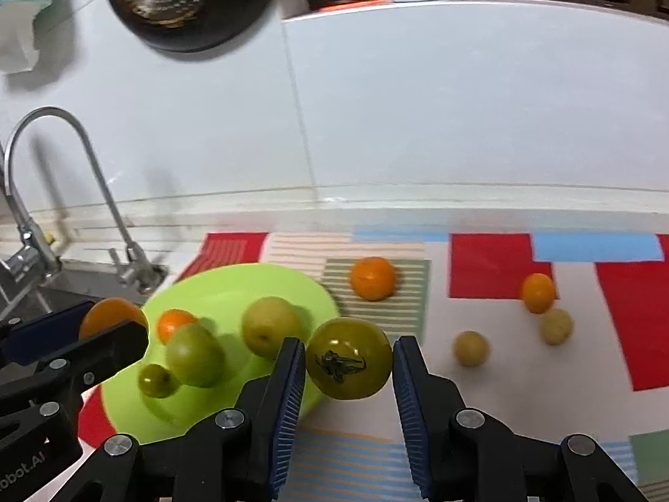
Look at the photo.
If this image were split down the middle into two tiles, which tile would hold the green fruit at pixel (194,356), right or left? left
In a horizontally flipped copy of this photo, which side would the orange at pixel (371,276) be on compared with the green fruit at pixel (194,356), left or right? left
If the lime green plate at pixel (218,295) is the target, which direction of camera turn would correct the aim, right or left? left
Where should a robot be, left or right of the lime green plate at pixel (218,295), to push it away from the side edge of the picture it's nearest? left
